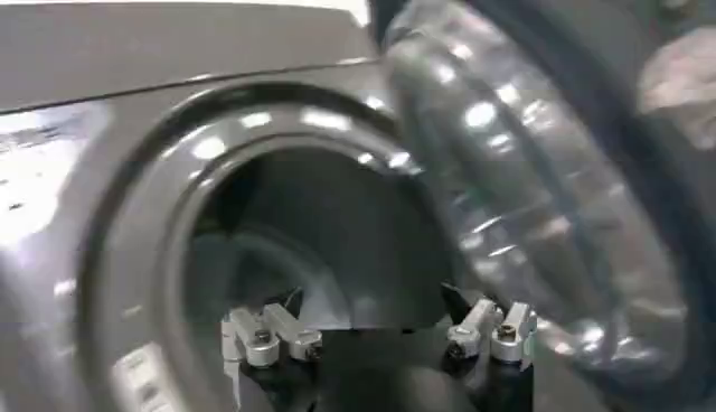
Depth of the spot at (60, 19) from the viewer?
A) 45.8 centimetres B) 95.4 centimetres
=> A
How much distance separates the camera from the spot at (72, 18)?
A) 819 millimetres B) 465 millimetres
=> B
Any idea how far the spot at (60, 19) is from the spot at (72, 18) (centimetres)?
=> 1.2 centimetres
